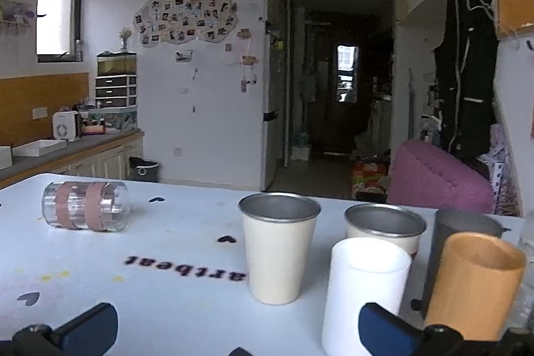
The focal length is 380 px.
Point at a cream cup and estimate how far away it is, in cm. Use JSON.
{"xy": [278, 247], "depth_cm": 34.7}
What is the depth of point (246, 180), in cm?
302.8
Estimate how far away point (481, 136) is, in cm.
89.2
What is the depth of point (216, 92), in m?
2.83
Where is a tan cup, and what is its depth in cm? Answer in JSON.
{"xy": [474, 287], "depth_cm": 21.4}
